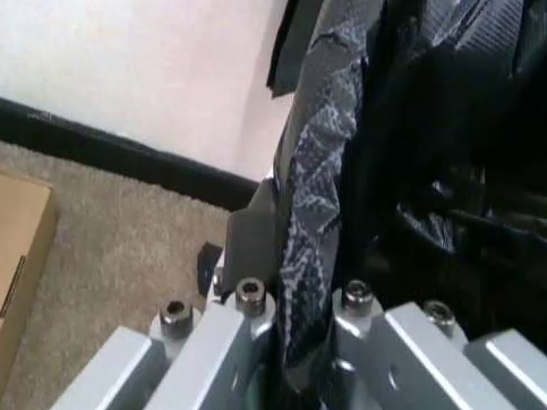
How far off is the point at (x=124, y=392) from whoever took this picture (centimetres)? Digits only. 7.1
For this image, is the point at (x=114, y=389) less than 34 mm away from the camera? No.
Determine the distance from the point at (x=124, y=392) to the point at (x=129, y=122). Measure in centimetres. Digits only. 41.6
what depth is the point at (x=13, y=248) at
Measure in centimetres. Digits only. 33.7
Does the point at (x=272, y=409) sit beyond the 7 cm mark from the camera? Yes.
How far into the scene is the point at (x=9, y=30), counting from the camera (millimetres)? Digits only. 360
